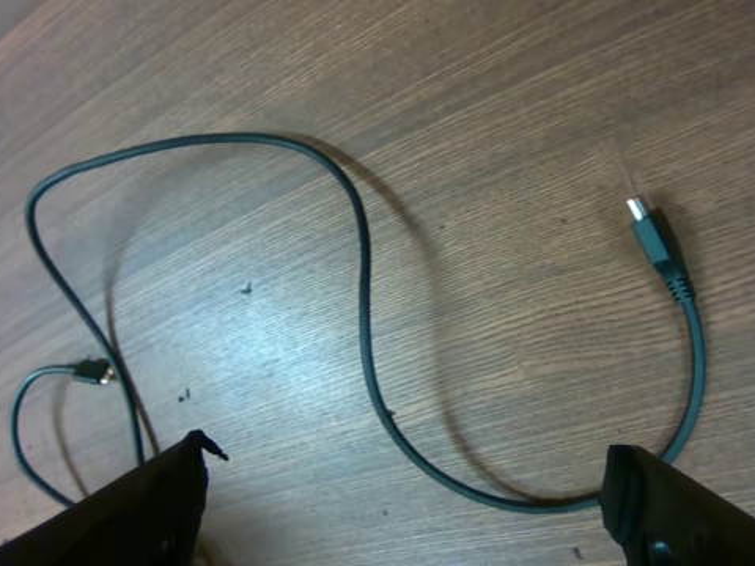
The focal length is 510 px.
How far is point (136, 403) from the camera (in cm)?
35.3
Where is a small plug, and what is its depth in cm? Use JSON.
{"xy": [93, 370], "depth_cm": 36.5}
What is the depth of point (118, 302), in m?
0.359
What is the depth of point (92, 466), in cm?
36.8
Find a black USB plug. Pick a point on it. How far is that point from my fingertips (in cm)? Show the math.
Where the fingertips would meet: at (410, 469), depth: about 9.5 cm
Black USB plug: at (653, 230), depth: about 22.1 cm
Forward = object depth - fingertip depth = 22.1 - 9.5 = 12.6 cm
Right of the fingertips: about 10.5 cm
Down from the fingertips: about -5.7 cm
Straight-line distance = sqrt(forward^2 + right^2 + down^2) = sqrt(12.6^2 + 10.5^2 + (-5.7)^2) = 17.4 cm
